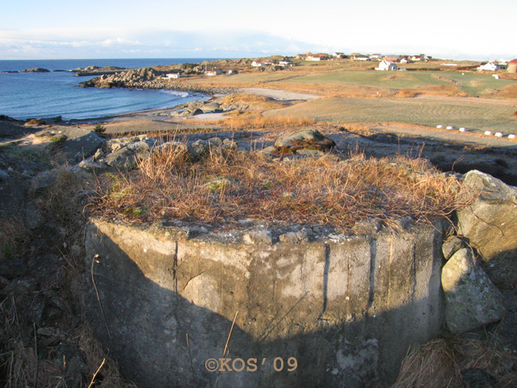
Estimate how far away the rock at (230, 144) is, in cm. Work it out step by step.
Edges: (222, 143), (237, 146)
Physical size: about 30.3 cm
Apparent size = sqrt((237 - 222)^2 + (146 - 143)^2) = 15 px
Focal length: about 360 px
Depth = focal length * physical size / apparent size = 360 * 30.3 / 15 = 727.2 cm
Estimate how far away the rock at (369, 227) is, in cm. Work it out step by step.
Edges: (352, 227), (381, 226)
Physical size: about 30.0 cm
Apparent size = sqrt((381 - 352)^2 + (227 - 226)^2) = 29 px
Depth = focal length * physical size / apparent size = 360 * 30.0 / 29 = 372.4 cm
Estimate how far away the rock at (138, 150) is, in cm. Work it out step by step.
Edges: (127, 147), (150, 147)
Physical size: about 38.0 cm
Apparent size = 150 - 127 = 23 px
Depth = focal length * physical size / apparent size = 360 * 38.0 / 23 = 594.8 cm
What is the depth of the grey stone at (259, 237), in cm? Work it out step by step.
Edges: (242, 237), (272, 237)
Physical size: about 28.2 cm
Apparent size = 272 - 242 = 30 px
Depth = focal length * physical size / apparent size = 360 * 28.2 / 30 = 338.4 cm
